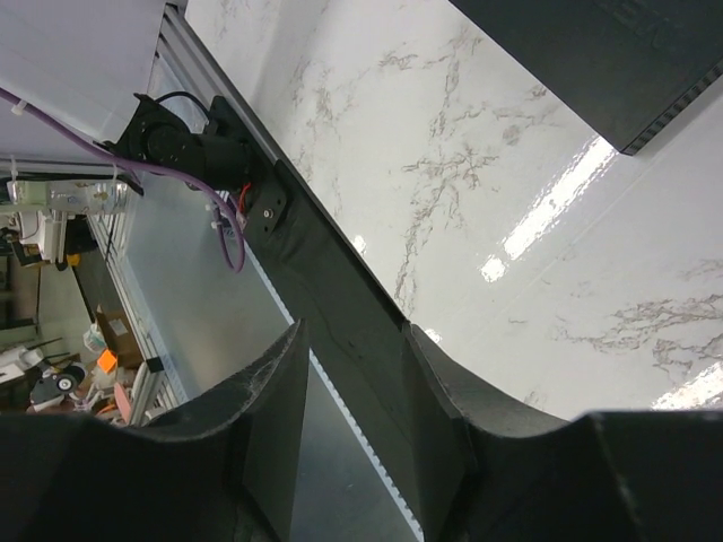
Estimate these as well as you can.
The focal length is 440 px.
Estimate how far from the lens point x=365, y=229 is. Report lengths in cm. About 40.7 centimeters from the camera.
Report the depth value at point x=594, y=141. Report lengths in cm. Its depth is about 26.2 centimeters.
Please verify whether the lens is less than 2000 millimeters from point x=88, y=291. no
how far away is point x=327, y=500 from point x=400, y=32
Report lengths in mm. About 474 millimeters apart.
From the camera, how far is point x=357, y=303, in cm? Maybe 42.0 centimeters.
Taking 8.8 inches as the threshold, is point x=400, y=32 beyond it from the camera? yes
